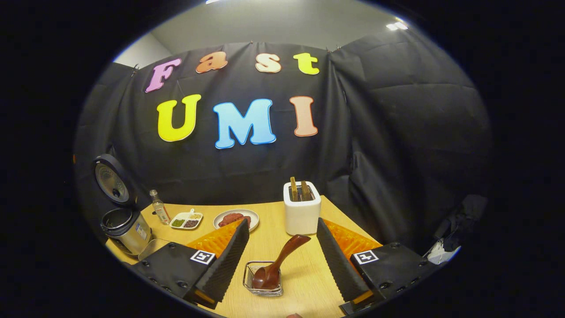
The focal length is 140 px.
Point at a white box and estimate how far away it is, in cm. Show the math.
Position in the image: (301, 212)
Endpoints: (284, 206), (321, 206)
Size in pixels = 321 - 284 = 37 px
Actual size ≈ 11.7 cm
Distance = focal length · actual size / size in pixels = 140 · 11.7 / 37 = 44.3 cm
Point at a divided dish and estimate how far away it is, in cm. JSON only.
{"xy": [186, 220], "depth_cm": 51.9}
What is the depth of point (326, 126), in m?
0.928
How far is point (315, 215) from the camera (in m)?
0.437
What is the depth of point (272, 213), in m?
0.645
